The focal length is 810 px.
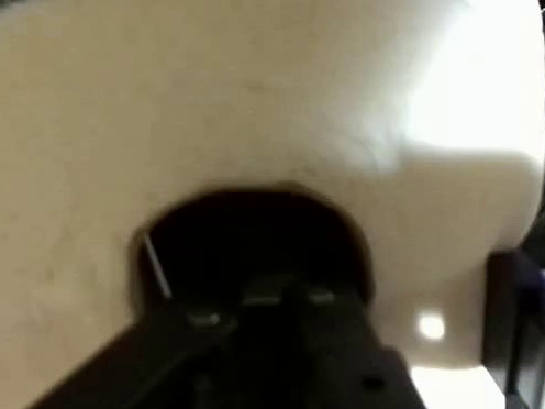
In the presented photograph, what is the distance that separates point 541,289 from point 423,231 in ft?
0.069

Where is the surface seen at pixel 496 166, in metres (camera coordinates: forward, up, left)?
(0.137, 0.006, -0.037)

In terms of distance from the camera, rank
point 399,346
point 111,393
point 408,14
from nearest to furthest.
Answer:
point 111,393, point 408,14, point 399,346

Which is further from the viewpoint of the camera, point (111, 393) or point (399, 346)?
point (399, 346)

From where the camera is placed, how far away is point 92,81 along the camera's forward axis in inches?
4.86

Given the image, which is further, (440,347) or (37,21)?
(440,347)

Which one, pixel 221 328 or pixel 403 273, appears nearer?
pixel 221 328

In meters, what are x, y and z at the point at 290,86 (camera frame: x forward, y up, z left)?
(0.126, 0.019, -0.003)

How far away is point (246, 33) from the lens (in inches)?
4.81

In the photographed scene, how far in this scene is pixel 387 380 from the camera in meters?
0.100

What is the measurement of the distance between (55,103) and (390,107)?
53 millimetres

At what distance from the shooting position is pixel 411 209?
13.7 cm

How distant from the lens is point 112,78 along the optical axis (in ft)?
0.405

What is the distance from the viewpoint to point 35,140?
0.126 meters

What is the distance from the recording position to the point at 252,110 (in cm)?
12.7

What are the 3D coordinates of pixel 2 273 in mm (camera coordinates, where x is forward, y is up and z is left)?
(135, -12, 46)

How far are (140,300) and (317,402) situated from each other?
5.1cm

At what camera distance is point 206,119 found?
0.127m

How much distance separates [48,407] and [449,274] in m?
0.074

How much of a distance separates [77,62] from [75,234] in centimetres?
2.9

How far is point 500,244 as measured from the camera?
0.144 metres

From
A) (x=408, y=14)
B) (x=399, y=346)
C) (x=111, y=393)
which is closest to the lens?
(x=111, y=393)
